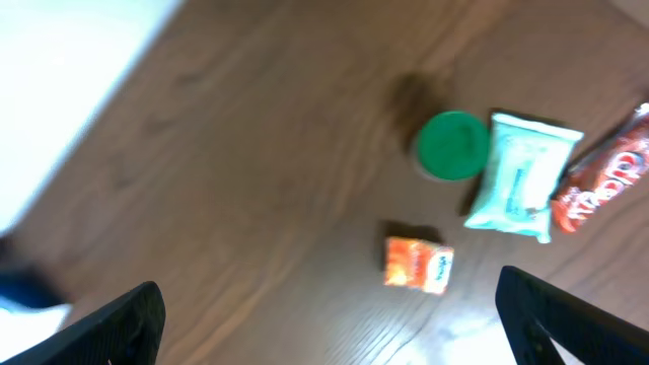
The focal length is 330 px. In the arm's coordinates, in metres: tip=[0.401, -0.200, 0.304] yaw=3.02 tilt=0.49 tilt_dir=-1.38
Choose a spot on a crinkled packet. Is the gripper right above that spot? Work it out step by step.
Crinkled packet: pixel (532, 145)
Going straight down, the gripper lands at: (364, 219)
Gap right in the picture ≈ 0.184 m
Gap up in the picture ≈ 0.086 m
Picture right, in the arm's axes = (cos(yaw), sin(yaw)) = (cos(3.02), sin(3.02)) = (-0.993, 0.121)
Picture up, in the arm's axes = (-sin(yaw), cos(yaw)) = (-0.121, -0.993)
Move = gap right · picture right + gap up · picture up = 0.184 · (-0.993, 0.121) + 0.086 · (-0.121, -0.993) = (-0.193, -0.063) m
Target = tip + move = (0.401, -0.200) + (-0.193, -0.063) = (0.208, -0.263) m
Distance to move = √((-0.193)² + (-0.063)²) = 0.203 m
Lined up (within 0.02 m)? 0.203 ≥ 0.02, so no
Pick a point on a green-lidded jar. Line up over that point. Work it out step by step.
Green-lidded jar: pixel (451, 140)
Going straight down, the gripper lands at: (364, 219)
Gap right in the picture ≈ 0.086 m
Gap up in the picture ≈ 0.083 m
Picture right, in the arm's axes = (cos(yaw), sin(yaw)) = (cos(3.02), sin(3.02)) = (-0.993, 0.121)
Picture up, in the arm's axes = (-sin(yaw), cos(yaw)) = (-0.121, -0.993)
Move = gap right · picture right + gap up · picture up = 0.086 · (-0.993, 0.121) + 0.083 · (-0.121, -0.993) = (-0.095, -0.072) m
Target = tip + move = (0.401, -0.200) + (-0.095, -0.072) = (0.306, -0.272) m
Distance to move = √((-0.095)² + (-0.072)²) = 0.119 m
Lined up to begin with (within 0.02 m)? 0.119 ≥ 0.02, so no
